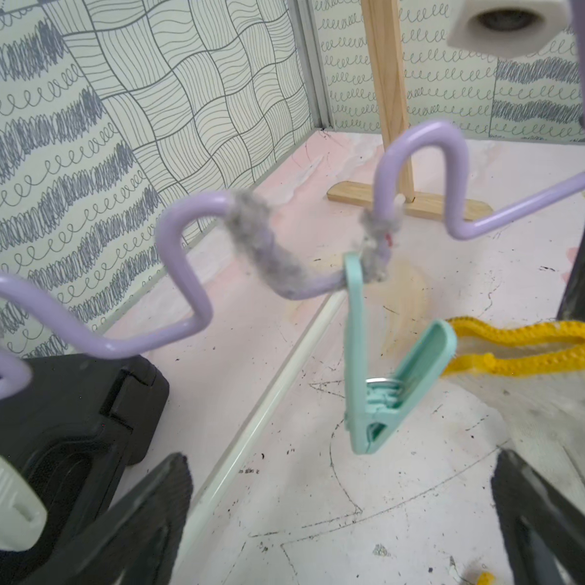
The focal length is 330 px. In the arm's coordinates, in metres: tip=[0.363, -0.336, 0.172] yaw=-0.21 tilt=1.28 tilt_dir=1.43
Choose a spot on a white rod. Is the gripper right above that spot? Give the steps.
White rod: at (212, 491)
Spot straight below the gripper: (396, 566)
Offset right in the image ≈ -0.120 m
Offset up in the image ≈ 0.038 m
Image right, in the arm's axes = (cos(yaw), sin(yaw)) = (cos(-0.21), sin(-0.21)) = (0.978, -0.208)
Image up, in the arm's axes = (-sin(yaw), cos(yaw)) = (0.208, 0.978)
Move = offset right · image right + offset up · image up = -0.120 · (0.978, -0.208) + 0.038 · (0.208, 0.978) = (-0.109, 0.062) m
Goal = tip + move = (0.363, -0.336) + (-0.109, 0.062) = (0.254, -0.274) m
Length of the move = √((-0.109)² + 0.062²) = 0.125 m
Lined up (within 0.02 m)? 0.125 ≥ 0.02, so no
